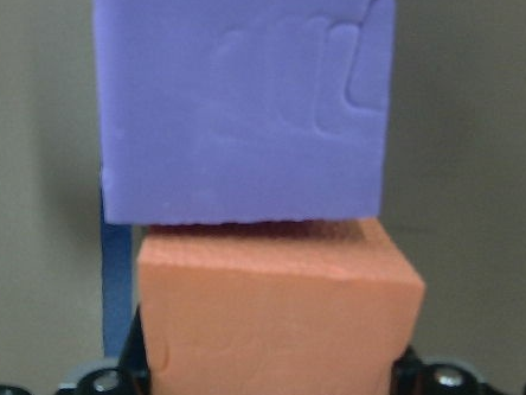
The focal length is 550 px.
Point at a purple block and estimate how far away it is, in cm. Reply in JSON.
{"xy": [245, 23], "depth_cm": 10.6}
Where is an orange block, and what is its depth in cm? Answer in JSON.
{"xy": [278, 324], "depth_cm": 11.4}
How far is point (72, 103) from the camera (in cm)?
17.0
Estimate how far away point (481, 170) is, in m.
0.178
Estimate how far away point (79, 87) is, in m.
0.169
